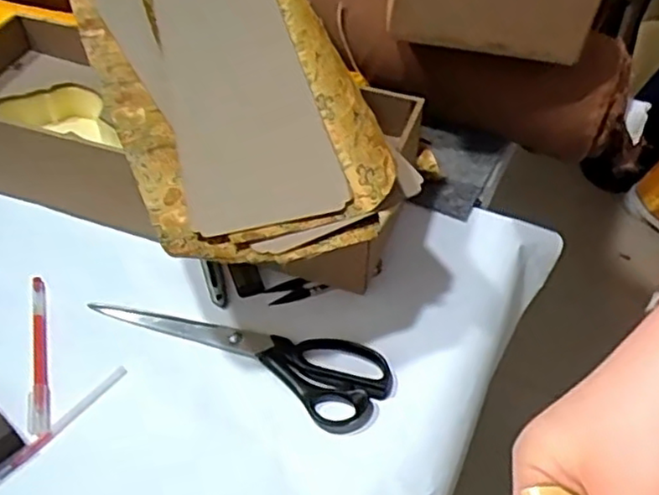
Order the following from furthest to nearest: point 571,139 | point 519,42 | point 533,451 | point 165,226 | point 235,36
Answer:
point 235,36
point 571,139
point 519,42
point 165,226
point 533,451

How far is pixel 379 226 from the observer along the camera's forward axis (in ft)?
1.562

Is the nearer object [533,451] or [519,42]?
[533,451]

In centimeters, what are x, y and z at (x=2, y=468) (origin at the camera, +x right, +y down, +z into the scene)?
(-22.2, 15.0, 45.2)

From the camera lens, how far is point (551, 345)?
5.372 feet

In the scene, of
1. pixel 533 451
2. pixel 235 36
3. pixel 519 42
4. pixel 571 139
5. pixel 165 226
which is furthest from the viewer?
pixel 235 36

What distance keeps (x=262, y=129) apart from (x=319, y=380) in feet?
1.309

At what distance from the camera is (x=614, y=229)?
1.673m

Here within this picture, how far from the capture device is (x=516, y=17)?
54.7cm

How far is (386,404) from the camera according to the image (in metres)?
0.501

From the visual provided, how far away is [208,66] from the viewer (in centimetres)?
73.6

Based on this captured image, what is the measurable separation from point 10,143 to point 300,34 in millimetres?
278

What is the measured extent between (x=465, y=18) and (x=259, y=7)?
277mm

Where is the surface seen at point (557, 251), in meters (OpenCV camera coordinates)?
(0.226, 0.004, 0.660)

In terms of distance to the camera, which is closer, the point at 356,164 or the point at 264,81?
the point at 356,164

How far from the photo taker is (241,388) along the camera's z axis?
1.695ft

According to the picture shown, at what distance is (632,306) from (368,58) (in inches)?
51.39

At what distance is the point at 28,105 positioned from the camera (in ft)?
2.200

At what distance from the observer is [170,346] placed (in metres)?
0.530

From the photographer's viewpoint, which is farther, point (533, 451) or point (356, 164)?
point (356, 164)

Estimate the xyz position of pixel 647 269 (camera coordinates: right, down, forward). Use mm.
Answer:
(821, 57, 1719)

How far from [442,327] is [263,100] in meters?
0.381

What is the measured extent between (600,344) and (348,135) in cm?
133.1
